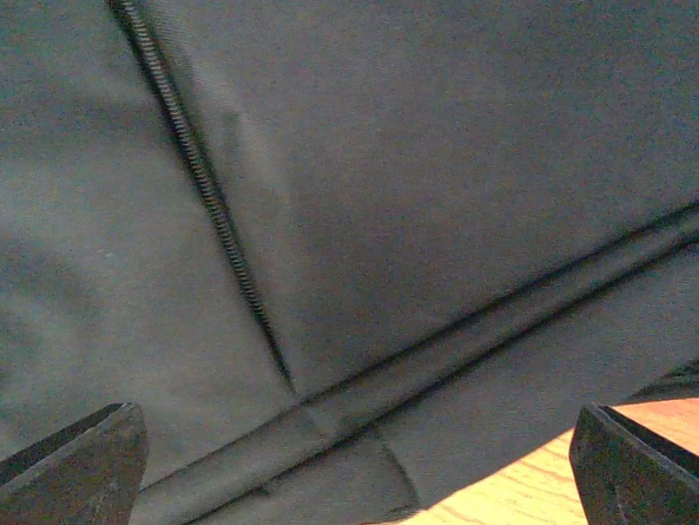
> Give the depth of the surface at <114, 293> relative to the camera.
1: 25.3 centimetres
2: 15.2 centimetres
2
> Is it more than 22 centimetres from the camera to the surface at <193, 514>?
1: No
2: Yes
1
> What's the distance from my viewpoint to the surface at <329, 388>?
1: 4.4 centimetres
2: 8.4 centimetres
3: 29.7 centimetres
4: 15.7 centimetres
4
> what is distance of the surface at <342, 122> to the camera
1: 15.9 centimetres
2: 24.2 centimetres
1
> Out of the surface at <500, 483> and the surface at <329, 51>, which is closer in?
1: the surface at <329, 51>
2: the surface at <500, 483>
1
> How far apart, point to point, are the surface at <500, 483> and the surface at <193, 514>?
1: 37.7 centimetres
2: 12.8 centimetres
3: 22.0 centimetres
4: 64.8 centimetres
2
